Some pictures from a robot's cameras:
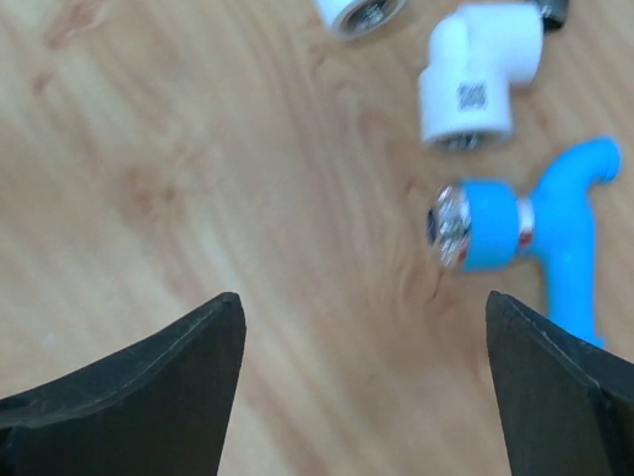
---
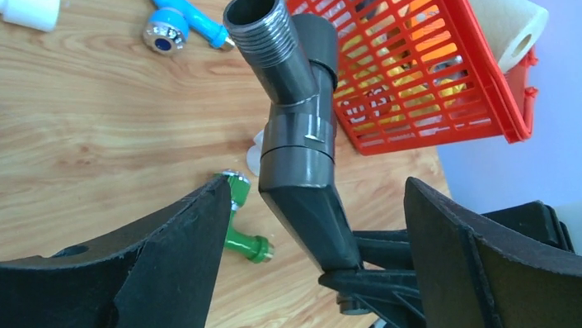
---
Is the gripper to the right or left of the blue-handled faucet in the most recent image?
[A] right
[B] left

[A]

